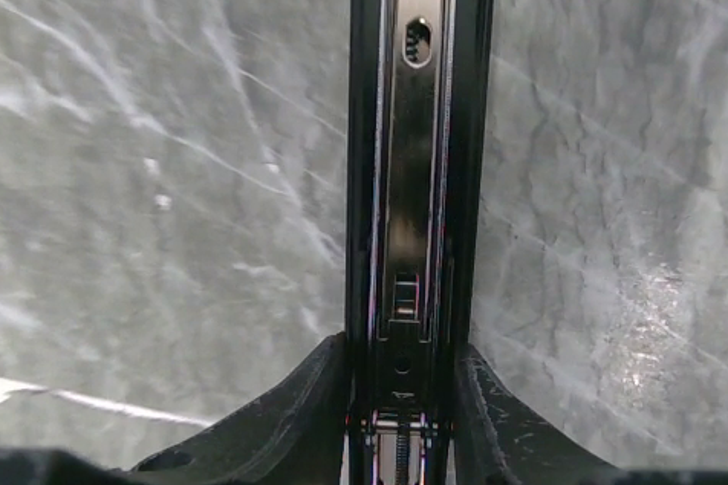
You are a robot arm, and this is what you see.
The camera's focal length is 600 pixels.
Question: How far forward until the jaws are level with the stapler at x=413, y=144?
[A] 5 centimeters
[B] 3 centimeters
Answer: B

Question: Is the closest approach of the TCP's axis to the stapler at x=413, y=144 within 2 centimeters?
[A] No
[B] Yes
Answer: A

